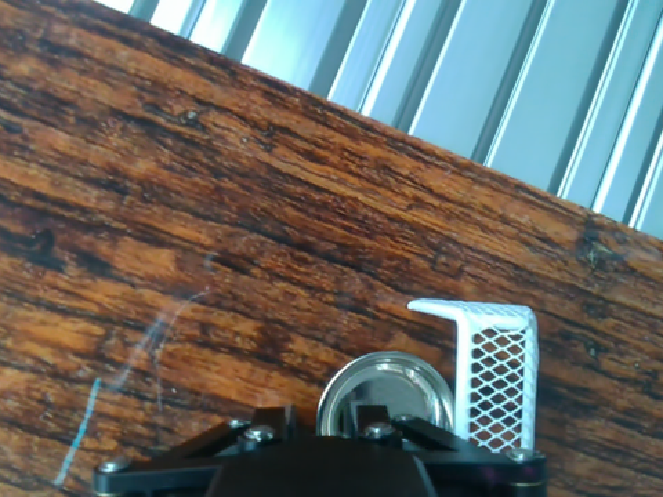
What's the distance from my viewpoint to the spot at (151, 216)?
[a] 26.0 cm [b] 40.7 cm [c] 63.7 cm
a
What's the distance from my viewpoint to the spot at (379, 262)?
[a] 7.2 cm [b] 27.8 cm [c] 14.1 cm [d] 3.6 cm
b
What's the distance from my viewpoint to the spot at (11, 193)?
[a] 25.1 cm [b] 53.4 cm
a
